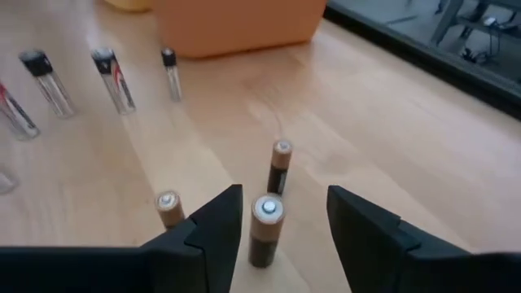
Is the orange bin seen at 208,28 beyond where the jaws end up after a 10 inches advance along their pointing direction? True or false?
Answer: false
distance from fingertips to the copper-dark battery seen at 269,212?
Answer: 0.5 inches
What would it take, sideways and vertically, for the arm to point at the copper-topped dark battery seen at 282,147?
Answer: left: 0.0 inches; up: 0.3 inches
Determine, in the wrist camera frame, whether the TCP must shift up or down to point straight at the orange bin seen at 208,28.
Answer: up
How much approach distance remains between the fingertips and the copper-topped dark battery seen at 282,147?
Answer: 1.3 inches
